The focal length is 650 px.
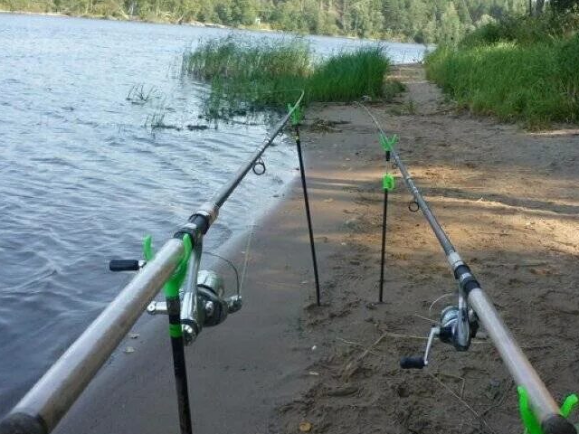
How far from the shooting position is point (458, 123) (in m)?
12.8

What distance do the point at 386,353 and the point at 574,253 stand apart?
2.40 metres

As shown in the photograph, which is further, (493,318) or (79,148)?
(79,148)

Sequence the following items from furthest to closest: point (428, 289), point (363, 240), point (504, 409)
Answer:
point (363, 240) > point (428, 289) > point (504, 409)

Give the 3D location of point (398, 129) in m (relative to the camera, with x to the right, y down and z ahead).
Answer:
(2.12, -1.70, 12.66)

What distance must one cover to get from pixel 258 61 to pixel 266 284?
15.8 m

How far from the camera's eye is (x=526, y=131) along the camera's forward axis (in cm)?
1080

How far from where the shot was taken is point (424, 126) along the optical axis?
12.9 m

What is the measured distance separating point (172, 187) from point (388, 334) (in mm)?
5649

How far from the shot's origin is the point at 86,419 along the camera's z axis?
3.36 m

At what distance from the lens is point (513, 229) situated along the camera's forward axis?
608cm

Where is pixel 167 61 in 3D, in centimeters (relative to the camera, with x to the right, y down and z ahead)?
(-619, -789, 3277)

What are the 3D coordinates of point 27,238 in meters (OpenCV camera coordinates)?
(-2.64, 0.21, 6.48)

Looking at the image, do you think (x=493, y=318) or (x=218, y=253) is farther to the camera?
(x=218, y=253)

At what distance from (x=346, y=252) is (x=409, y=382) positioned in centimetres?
237

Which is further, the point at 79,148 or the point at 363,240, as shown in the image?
the point at 79,148

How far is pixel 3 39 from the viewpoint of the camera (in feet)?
123

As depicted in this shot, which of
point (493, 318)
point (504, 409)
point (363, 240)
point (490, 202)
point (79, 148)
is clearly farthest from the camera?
point (79, 148)

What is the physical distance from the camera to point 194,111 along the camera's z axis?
16660 mm

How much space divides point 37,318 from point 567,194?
18.5 feet

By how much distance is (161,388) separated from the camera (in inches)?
141

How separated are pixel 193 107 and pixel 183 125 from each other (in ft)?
9.12

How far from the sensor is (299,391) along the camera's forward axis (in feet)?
11.2
